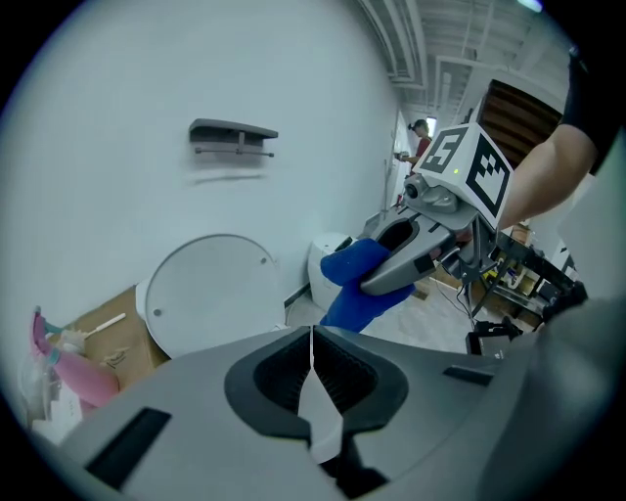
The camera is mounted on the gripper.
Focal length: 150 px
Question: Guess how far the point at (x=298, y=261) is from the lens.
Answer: 105.1 centimeters

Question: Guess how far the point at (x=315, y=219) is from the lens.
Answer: 103.9 centimeters

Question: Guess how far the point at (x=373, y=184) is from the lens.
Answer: 182.9 centimeters

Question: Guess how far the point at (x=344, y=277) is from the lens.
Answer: 13.2 centimeters

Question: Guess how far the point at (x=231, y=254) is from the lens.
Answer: 33.2 centimeters

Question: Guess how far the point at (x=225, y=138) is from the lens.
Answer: 40.0 centimeters

